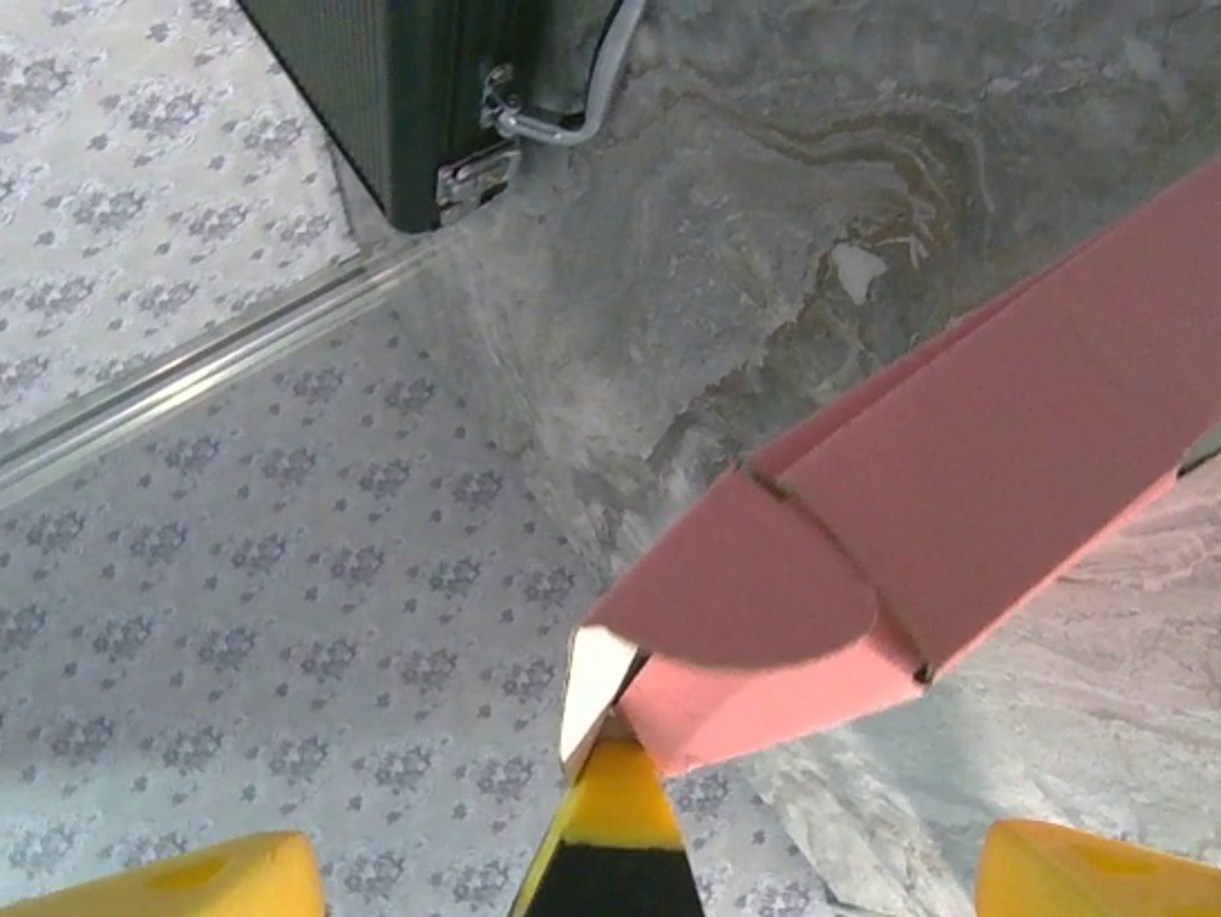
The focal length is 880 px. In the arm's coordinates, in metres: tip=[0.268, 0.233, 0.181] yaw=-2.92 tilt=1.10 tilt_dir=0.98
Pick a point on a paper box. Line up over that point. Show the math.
Paper box: at (844, 564)
Where the gripper would land: (858, 708)
Gap right in the picture ≈ -0.011 m
Gap up in the picture ≈ 0.013 m
Picture right, in the arm's axes = (cos(yaw), sin(yaw)) = (cos(-2.92), sin(-2.92)) = (-0.976, -0.220)
Picture up, in the arm's axes = (-sin(yaw), cos(yaw)) = (0.220, -0.976)
Move = gap right * picture right + gap up * picture up = -0.011 * (-0.976, -0.220) + 0.013 * (0.220, -0.976) = (0.014, -0.010) m
New position = tip + move = (0.268, 0.233) + (0.014, -0.010) = (0.282, 0.223) m
Length of the move = sqrt(0.014^2 + (-0.010)^2) = 0.017 m
Lined up to begin with (within 0.02 m)? 0.017 < 0.02, so yes
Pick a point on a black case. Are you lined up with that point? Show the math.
Black case: at (392, 72)
Where the gripper would land: (858, 708)
Gap right in the picture ≈ -0.269 m
Gap up in the picture ≈ -0.095 m (measured in the arm's xy plane; from this camera angle, the point appears above the landing spot)
Picture right, in the arm's axes = (cos(yaw), sin(yaw)) = (cos(-2.92), sin(-2.92)) = (-0.976, -0.220)
Picture up, in the arm's axes = (-sin(yaw), cos(yaw)) = (0.220, -0.976)
Move = gap right * picture right + gap up * picture up = -0.269 * (-0.976, -0.220) + (-0.095) * (0.220, -0.976) = (0.242, 0.152) m
New position = tip + move = (0.268, 0.233) + (0.242, 0.152) = (0.510, 0.385) m
Length of the move = sqrt(0.242^2 + 0.152^2) = 0.286 m
Lined up (within 0.02 m)? 0.286 >= 0.02, so no
